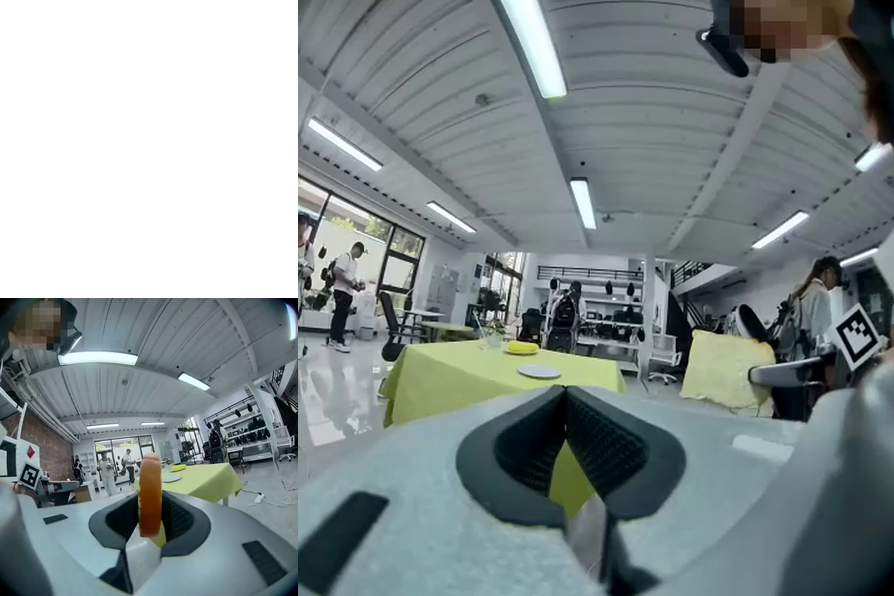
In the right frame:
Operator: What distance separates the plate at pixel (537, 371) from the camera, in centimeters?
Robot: 59.5 cm
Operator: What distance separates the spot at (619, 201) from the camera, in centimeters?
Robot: 286.0 cm
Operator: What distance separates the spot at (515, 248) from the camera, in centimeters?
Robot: 453.7 cm
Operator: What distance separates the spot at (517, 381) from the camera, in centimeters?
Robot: 47.8 cm
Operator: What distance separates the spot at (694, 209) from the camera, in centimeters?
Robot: 268.8 cm
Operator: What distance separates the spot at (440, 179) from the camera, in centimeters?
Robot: 197.4 cm
